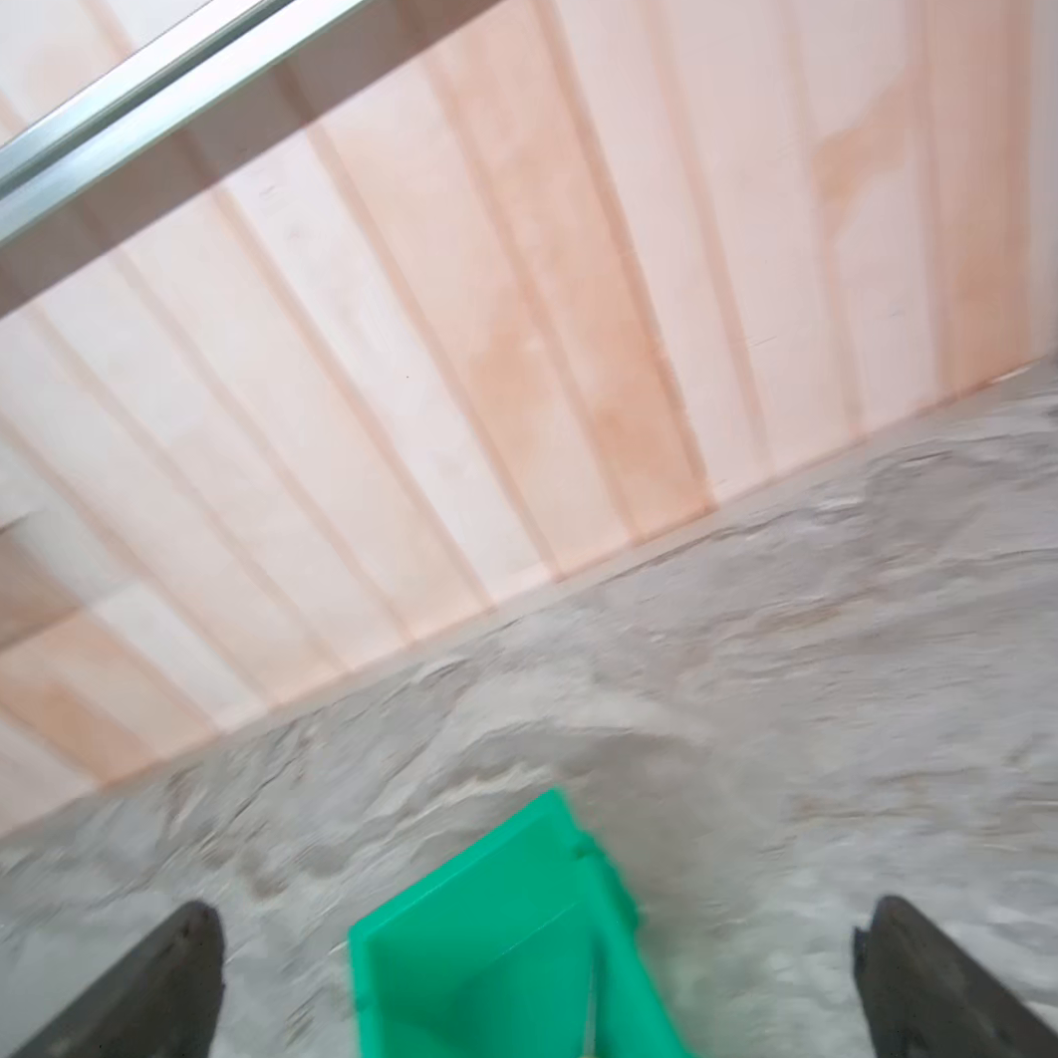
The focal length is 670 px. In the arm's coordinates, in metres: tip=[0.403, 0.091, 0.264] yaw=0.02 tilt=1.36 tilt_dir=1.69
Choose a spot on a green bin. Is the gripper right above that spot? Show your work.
Green bin: at (476, 950)
Going straight down, the gripper lands: below the picture
Offset right in the picture ≈ -0.146 m
Offset up in the picture ≈ 0.100 m
Picture right, in the arm's axes = (cos(yaw), sin(yaw)) = (cos(0.02), sin(0.02)) = (1.000, 0.020)
Picture up, in the arm's axes = (-sin(yaw), cos(yaw)) = (-0.020, 1.000)
Move = offset right × picture right + offset up × picture up = -0.146 × (1.000, 0.020) + 0.100 × (-0.020, 1.000) = (-0.148, 0.097) m
Goal = tip + move = (0.403, 0.091) + (-0.148, 0.097) = (0.255, 0.188) m
Length of the move = √((-0.148)² + 0.097²) = 0.177 m
Lined up (within 0.02 m)? 0.177 ≥ 0.02, so no
